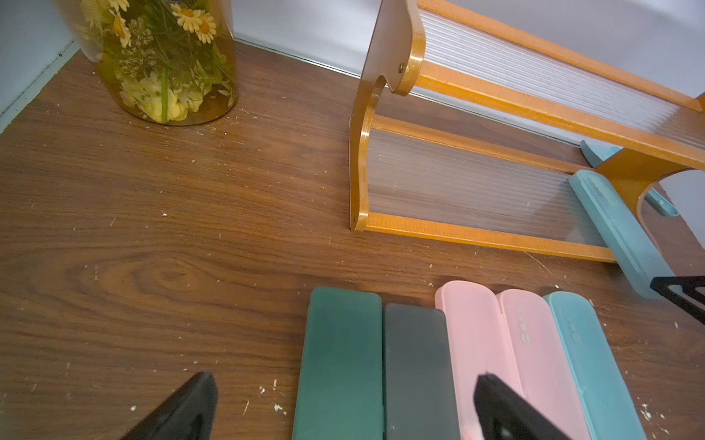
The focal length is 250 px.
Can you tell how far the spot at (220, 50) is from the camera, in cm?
It's 27.4 centimeters away.

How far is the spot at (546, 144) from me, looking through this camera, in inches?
Approximately 20.9 inches.

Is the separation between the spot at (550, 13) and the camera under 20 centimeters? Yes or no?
no

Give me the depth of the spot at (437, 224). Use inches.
About 12.4 inches from the camera.

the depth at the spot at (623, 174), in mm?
Around 441 millimeters.

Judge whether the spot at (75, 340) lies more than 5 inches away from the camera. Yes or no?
yes

